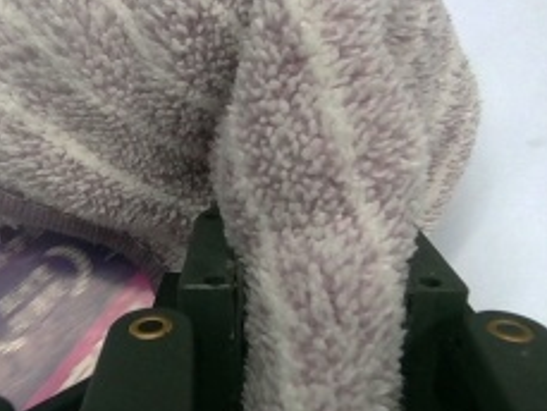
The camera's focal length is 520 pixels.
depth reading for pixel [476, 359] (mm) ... 65
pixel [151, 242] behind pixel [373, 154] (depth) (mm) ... 29
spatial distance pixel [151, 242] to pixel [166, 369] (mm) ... 45
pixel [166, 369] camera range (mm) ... 60
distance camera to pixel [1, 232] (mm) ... 124
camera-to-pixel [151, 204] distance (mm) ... 96
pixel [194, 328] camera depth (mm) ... 72
